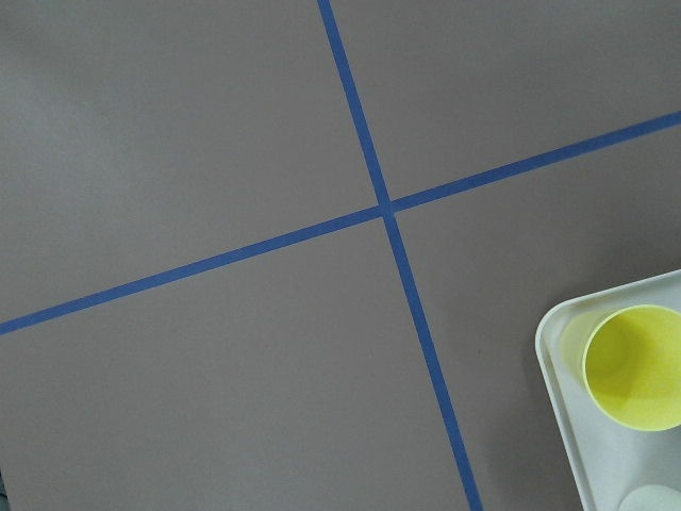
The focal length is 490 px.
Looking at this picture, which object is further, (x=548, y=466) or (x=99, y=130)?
(x=99, y=130)

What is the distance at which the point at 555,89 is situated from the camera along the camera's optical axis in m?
0.394

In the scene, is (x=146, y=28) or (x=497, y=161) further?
(x=146, y=28)

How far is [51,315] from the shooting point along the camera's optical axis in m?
0.440

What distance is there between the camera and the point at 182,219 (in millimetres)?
428

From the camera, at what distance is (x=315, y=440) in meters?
0.408

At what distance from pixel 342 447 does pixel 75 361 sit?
0.246 m

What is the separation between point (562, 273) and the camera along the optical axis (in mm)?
390

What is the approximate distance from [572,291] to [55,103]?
0.473m

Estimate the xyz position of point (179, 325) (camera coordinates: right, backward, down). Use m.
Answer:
(-0.139, -0.426, 0.057)

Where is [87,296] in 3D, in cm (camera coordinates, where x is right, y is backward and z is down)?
(-22.4, -43.7, 3.4)

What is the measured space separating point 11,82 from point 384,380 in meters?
0.431

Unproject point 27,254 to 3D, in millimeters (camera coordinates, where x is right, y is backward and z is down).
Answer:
(-283, -444, -3)

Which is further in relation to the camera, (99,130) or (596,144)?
(99,130)

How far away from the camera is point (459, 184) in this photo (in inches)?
15.79

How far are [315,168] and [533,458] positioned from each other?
29.0cm

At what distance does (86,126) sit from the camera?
0.442 m

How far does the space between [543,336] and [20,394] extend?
0.452 m

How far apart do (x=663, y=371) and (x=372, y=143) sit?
275mm

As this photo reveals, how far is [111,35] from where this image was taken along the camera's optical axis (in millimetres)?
441

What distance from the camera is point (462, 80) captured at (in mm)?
403
